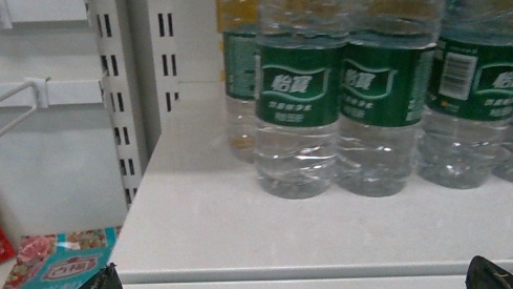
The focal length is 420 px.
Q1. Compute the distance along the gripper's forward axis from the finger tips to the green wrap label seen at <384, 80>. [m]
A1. 0.209 metres.

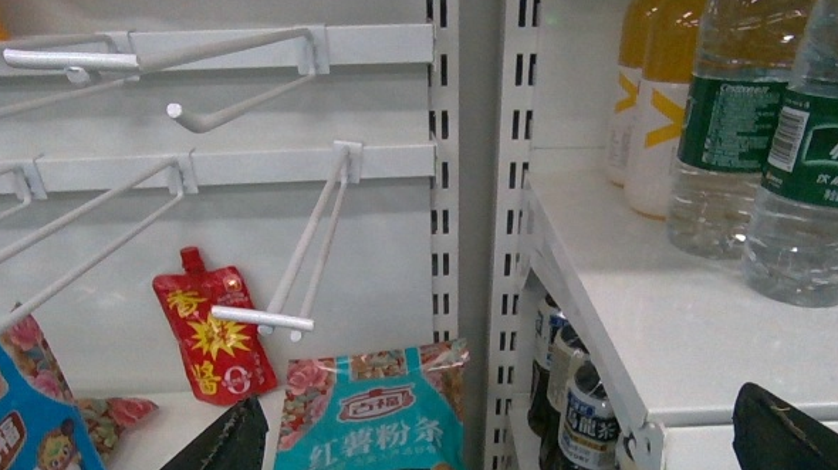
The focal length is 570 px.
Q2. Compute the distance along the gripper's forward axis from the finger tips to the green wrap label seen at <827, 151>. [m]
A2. 0.207 metres.

